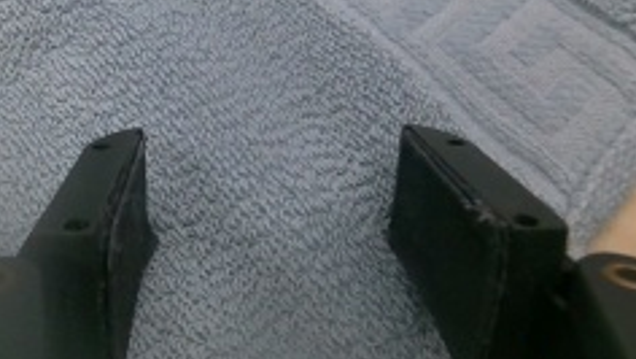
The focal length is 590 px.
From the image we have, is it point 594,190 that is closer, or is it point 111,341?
point 111,341

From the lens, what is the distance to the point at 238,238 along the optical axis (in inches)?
4.09

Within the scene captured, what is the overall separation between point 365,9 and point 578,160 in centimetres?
5.7

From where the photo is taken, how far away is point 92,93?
0.124 meters

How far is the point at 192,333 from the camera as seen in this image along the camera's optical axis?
0.095m

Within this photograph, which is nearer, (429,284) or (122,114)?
(429,284)

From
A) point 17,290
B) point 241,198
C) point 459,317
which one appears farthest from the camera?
point 241,198

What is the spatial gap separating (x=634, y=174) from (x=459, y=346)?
0.177 ft

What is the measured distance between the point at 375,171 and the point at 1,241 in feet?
0.236

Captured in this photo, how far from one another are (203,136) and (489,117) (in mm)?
57

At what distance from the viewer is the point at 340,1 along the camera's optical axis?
0.143m

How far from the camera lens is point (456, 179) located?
86mm

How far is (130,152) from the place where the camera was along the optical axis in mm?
89

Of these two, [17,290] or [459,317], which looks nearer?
[17,290]

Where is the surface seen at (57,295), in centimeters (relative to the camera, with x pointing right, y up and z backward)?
(-3.2, -1.5, -7.0)

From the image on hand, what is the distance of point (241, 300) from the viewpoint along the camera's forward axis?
0.098 m

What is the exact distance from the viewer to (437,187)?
88 millimetres

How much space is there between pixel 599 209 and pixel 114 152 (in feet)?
0.271

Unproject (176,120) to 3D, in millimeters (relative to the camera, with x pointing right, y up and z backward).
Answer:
(-30, 13, -121)

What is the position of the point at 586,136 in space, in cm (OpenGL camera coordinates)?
(5.0, 0.9, -12.1)

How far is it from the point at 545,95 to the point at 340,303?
0.207 feet

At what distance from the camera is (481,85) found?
128mm

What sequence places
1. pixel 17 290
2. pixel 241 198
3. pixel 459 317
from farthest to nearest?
pixel 241 198
pixel 459 317
pixel 17 290
